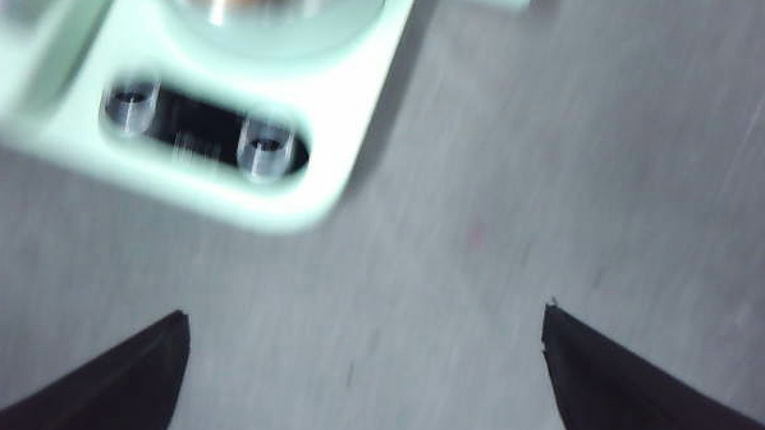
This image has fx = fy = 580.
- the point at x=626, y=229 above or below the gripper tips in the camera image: above
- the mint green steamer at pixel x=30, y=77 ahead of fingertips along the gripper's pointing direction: 9 in
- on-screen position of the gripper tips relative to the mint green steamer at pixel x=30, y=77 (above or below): below
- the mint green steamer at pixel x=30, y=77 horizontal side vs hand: left
